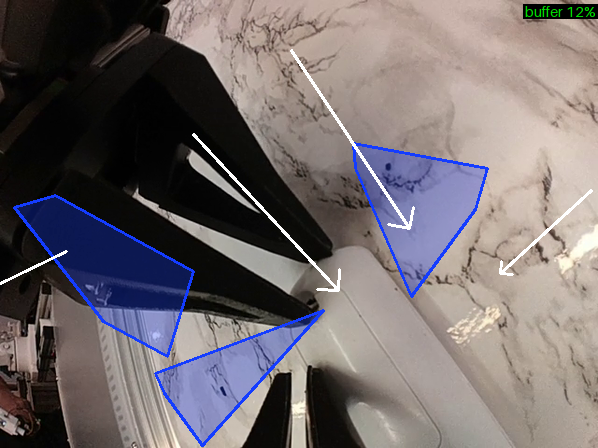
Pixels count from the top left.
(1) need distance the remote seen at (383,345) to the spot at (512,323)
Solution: 4.1 centimeters.
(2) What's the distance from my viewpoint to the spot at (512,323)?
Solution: 7.7 centimeters.
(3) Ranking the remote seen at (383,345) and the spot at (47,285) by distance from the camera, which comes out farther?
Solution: The spot at (47,285).
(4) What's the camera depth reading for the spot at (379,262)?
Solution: 10.7 centimeters.
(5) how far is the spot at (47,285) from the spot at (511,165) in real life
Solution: 83.0 centimeters.
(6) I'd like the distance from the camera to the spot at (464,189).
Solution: 9.4 centimeters.
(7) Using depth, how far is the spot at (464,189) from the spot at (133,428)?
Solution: 30.6 centimeters.
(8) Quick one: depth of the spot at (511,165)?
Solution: 8.4 centimeters.
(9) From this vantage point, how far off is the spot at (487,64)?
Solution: 9.2 centimeters.
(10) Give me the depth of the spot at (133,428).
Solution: 22.3 centimeters.
